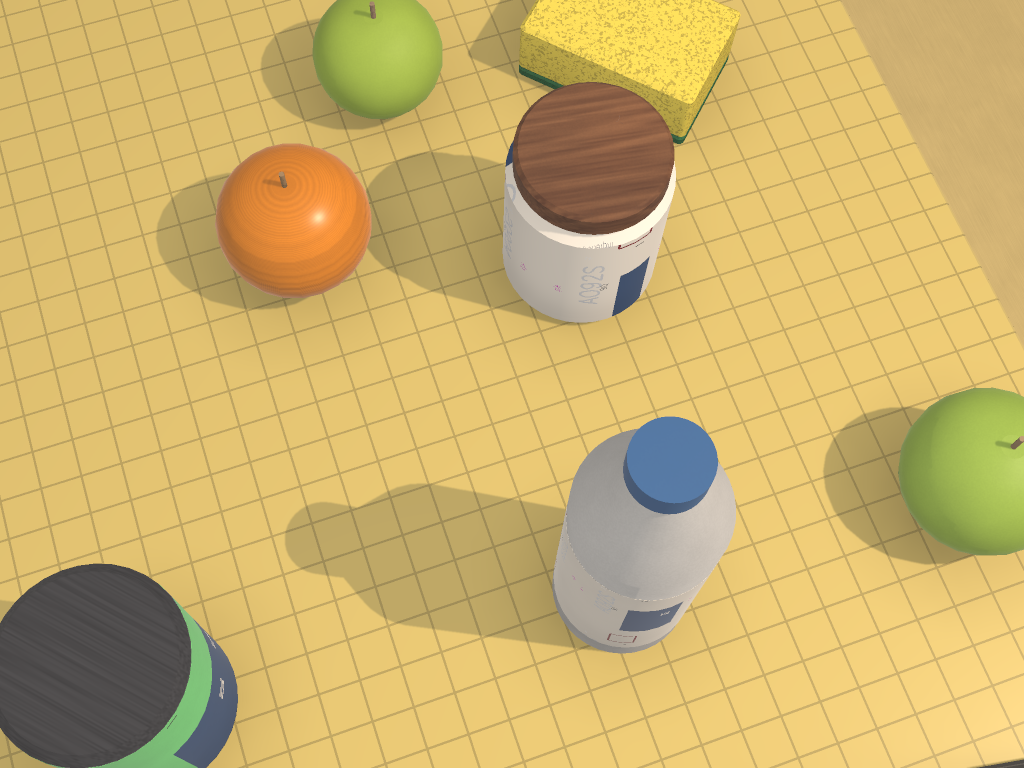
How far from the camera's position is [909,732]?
594 millimetres

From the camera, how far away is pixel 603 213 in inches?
22.32

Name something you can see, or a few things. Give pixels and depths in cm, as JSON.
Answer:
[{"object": "sponge", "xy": [632, 49], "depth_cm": 67.3}, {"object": "can", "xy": [112, 675], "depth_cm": 48.8}]

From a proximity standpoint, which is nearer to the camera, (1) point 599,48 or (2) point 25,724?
(2) point 25,724

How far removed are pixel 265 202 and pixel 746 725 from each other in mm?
315

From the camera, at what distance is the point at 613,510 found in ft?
1.544

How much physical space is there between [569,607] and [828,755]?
0.132 meters

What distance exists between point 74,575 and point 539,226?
0.779 ft

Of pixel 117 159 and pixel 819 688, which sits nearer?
pixel 819 688

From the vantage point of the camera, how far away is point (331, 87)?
2.191 feet

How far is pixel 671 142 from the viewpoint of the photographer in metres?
0.581

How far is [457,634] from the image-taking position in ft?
1.987

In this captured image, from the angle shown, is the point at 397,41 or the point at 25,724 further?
the point at 397,41

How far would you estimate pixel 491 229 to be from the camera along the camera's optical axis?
0.680 m

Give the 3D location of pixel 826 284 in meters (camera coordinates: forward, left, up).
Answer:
(0.673, -0.156, 0.049)

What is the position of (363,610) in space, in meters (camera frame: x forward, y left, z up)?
(0.609, 0.067, -0.102)

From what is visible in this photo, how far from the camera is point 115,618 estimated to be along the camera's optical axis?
1.624 ft

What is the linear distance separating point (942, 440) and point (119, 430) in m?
0.373
